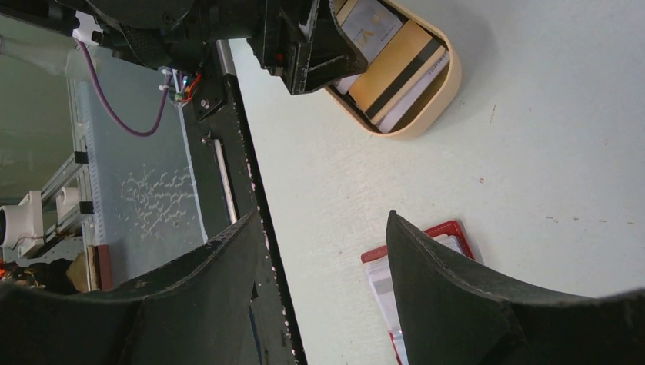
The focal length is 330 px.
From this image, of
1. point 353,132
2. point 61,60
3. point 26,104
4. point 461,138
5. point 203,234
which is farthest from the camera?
point 26,104

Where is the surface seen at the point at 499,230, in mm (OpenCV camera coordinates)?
(146, 40, 272)

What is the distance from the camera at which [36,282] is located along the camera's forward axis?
98.7 centimetres

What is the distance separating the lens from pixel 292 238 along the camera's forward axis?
0.403 metres

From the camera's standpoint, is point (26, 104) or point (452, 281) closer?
point (452, 281)

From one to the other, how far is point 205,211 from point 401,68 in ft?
1.145

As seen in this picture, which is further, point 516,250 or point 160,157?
point 160,157

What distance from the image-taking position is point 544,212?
254 millimetres

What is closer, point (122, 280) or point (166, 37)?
point (166, 37)

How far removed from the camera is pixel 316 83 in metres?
0.290

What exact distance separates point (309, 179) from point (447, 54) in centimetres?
19.7

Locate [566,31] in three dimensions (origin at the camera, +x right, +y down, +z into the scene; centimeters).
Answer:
(18.7, -11.7, 25.0)

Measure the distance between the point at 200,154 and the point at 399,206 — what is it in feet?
1.085

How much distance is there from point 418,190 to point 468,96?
9.5 centimetres

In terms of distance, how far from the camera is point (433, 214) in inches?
11.99

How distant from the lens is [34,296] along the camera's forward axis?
38mm

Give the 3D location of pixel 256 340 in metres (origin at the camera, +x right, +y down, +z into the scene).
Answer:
(-0.085, 0.205, 0.427)

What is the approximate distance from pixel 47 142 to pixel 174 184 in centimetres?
131.5

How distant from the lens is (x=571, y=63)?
9.74 inches

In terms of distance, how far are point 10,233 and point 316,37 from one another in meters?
1.013

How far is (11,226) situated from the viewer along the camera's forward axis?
0.849 metres

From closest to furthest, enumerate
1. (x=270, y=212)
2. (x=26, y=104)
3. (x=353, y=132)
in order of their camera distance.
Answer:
1. (x=353, y=132)
2. (x=270, y=212)
3. (x=26, y=104)

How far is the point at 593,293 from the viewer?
0.771 ft
